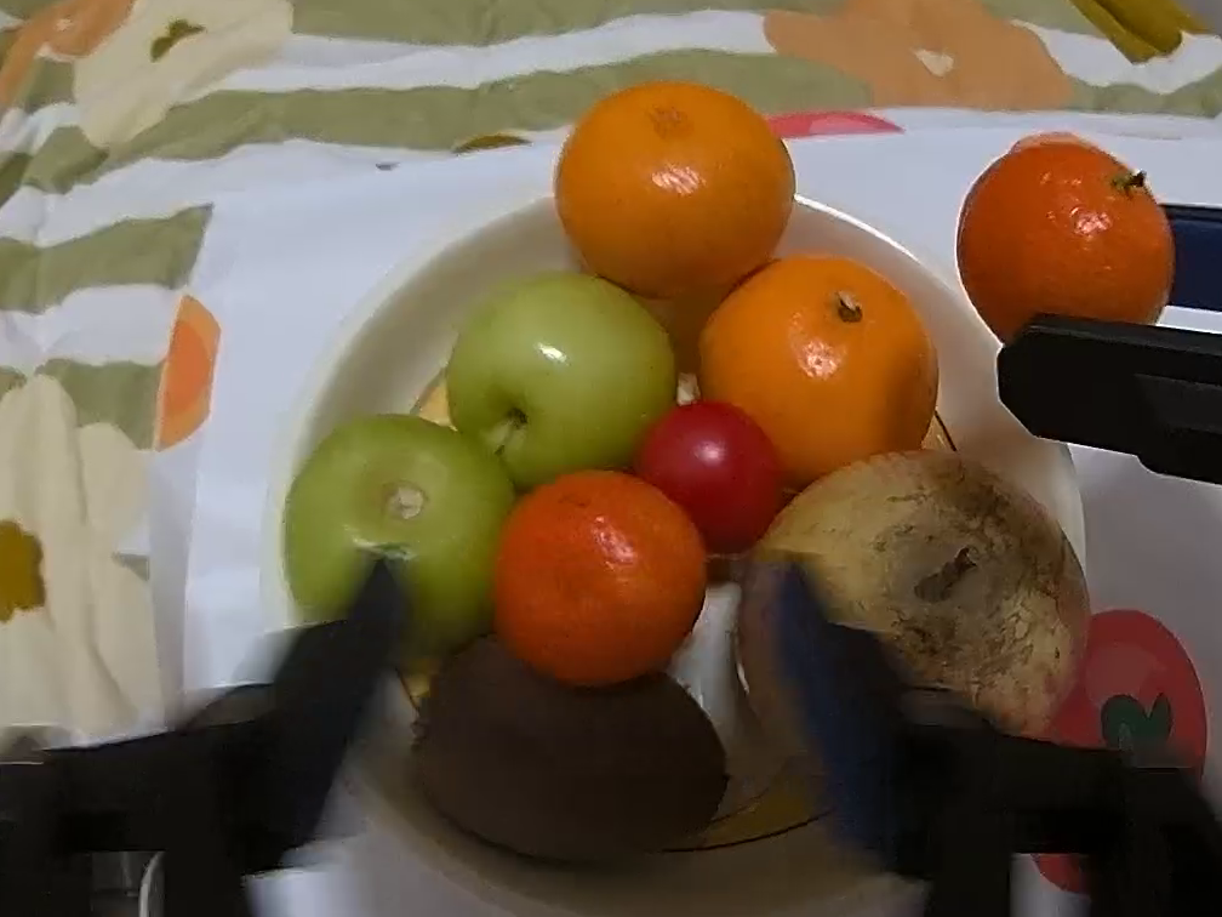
Is the kiwi located up or down from the mandarin, as seen in the picture?
Answer: down
In the robot's view, is the mandarin wider than 21 millimeters?
Answer: Yes
